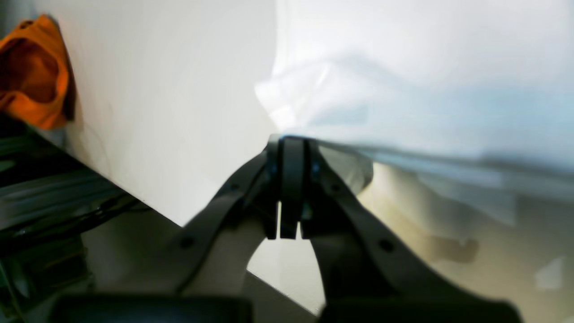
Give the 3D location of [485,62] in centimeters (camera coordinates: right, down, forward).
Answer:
(9.9, -5.2, 12.4)

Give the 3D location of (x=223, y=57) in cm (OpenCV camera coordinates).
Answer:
(-5.8, -9.1, 20.7)

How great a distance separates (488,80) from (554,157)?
5.0 centimetres

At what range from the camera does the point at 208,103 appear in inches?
9.10

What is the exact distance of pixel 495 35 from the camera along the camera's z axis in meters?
0.119

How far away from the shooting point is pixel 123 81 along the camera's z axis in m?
0.300

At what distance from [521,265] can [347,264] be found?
136mm

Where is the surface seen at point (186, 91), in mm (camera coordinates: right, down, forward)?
(-105, -73, 242)

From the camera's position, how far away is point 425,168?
0.152m

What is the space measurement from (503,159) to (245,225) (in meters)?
0.140

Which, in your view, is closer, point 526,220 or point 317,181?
point 317,181

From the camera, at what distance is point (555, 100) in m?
0.113

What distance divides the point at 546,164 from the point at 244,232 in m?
0.152

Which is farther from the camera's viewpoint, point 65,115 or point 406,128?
point 65,115

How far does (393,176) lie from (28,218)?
0.684 meters

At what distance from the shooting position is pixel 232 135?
227 millimetres

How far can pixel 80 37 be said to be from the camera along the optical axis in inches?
13.22

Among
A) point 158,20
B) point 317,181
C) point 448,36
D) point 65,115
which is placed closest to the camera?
point 317,181

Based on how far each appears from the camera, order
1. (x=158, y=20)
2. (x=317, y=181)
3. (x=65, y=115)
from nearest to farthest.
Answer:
(x=317, y=181) < (x=158, y=20) < (x=65, y=115)

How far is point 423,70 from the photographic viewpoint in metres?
0.139

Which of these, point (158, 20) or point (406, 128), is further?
point (158, 20)

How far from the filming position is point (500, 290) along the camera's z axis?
0.147m

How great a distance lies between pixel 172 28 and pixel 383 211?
24.3cm
